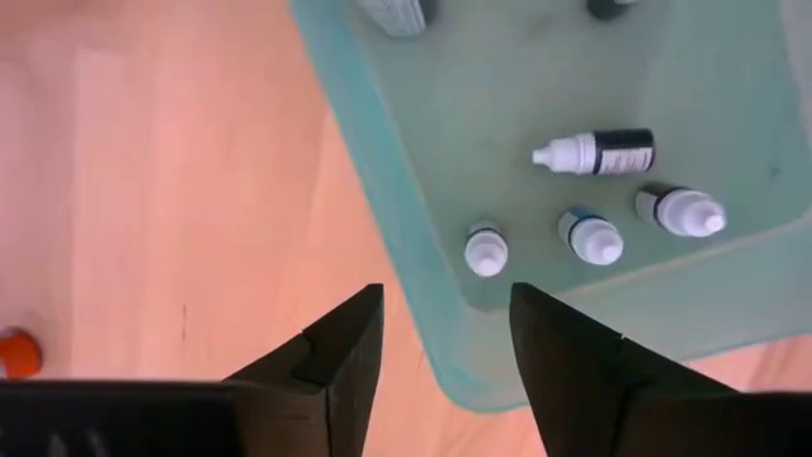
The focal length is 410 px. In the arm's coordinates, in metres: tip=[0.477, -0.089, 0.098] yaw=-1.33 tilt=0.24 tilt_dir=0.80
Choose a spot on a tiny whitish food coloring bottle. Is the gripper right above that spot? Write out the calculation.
Tiny whitish food coloring bottle: at (678, 208)
Where the gripper would land: (455, 243)
Offset right in the image: about 0.083 m
Offset up in the image: about 0.021 m
Image right, in the arm's axes = (cos(yaw), sin(yaw)) = (cos(-1.33), sin(-1.33)) = (0.238, -0.971)
Image up, in the arm's axes = (-sin(yaw), cos(yaw)) = (0.971, 0.238)
Move = offset right * image right + offset up * image up = 0.083 * (0.238, -0.971) + 0.021 * (0.971, 0.238) = (0.040, -0.076) m
Goal = tip + move = (0.477, -0.089) + (0.040, -0.076) = (0.517, -0.165) m
Distance to move = sqrt(0.040^2 + (-0.076)^2) = 0.086 m
Lined up (within 0.02 m)? 0.086 >= 0.02, so no
